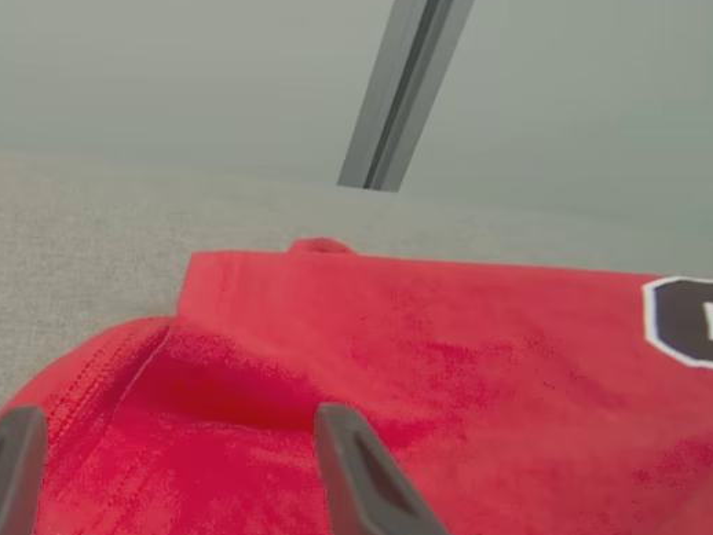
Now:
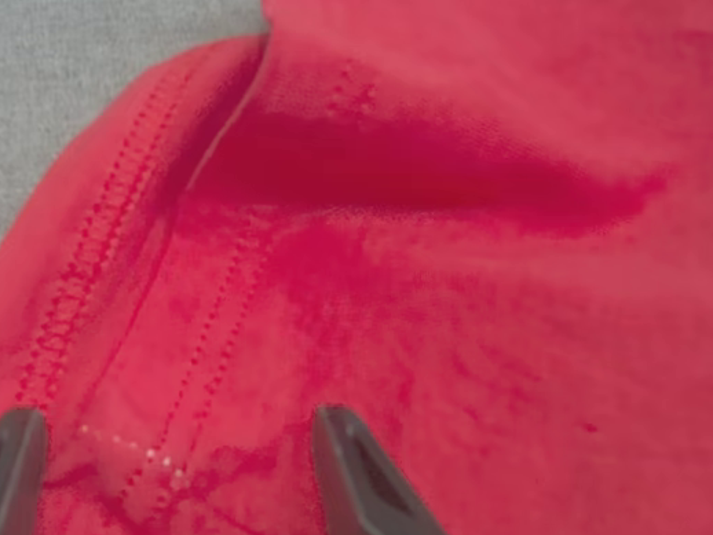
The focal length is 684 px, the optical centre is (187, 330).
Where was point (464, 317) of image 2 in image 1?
[284, 494]
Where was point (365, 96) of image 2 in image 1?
[227, 356]
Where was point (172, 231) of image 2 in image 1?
[109, 423]
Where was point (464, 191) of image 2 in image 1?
[293, 420]
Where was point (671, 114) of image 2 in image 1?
[426, 391]
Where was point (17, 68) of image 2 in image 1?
[25, 317]
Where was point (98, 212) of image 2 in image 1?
[64, 402]
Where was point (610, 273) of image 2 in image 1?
hidden
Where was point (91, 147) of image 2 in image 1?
[67, 364]
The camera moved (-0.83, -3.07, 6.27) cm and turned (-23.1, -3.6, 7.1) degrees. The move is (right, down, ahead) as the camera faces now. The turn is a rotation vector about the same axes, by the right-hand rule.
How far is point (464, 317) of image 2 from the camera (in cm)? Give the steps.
Same point in image 1: (284, 494)
Lens distortion: small
With the camera's turn undone = (284, 494) rotated by (23.1, 3.6, -7.1) degrees = (330, 199)
Parallax in x = 330 - 464 = -134 px
Pixels from centre = 330 - 187 = 143 px
Depth = (focal length * move right - pixels from centre * move ahead) / parallax = (684 * (-0.83) - 143 * 6.27) / (-134) = (-567.72 - 896.61) / (-134) = -1464.33 / (-134) = 10.9 cm
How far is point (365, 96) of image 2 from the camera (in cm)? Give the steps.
Same point in image 1: (227, 356)
Lens distortion: small
With the camera's turn undone = (227, 356) rotated by (23.1, 3.6, -7.1) degrees = (260, 60)
Parallax in x = 260 - 365 = -105 px
Pixels from centre = 260 - 187 = 73 px
Depth = (focal length * move right - pixels from centre * move ahead) / parallax = (684 * (-0.83) - 73 * 6.27) / (-105) = (-567.72 - 457.71) / (-105) = -1025.43 / (-105) = 9.8 cm
